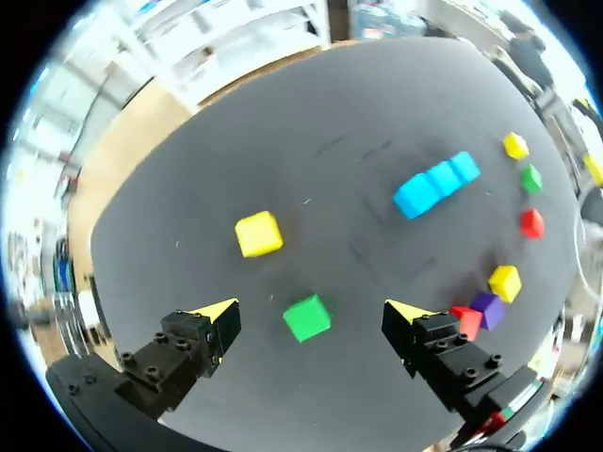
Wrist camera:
Roughly how far is the surface at (276, 307) from the green cube located at (308, 317) in the actual scene?

4.6 centimetres.

The surface at (448, 180) vs the surface at (343, 145): is the first one nearer the camera? Write 1 for yes and 0 for no.

1

What's the depth to the green cube located at (308, 317)?

15.3 centimetres.

Checking: how far is the yellow cube located at (258, 233) from my camera right now?

16.9 centimetres.

What's the depth to the surface at (276, 307)?

18.6 centimetres.

Who's farther from the camera here, the surface at (260, 80) or the surface at (355, 286)?

The surface at (260, 80).

I'd like the distance from the camera to the surface at (389, 208).

19.0 centimetres.

What distance is there between the surface at (260, 80) and the yellow cube located at (258, 233)?

24.6 centimetres.

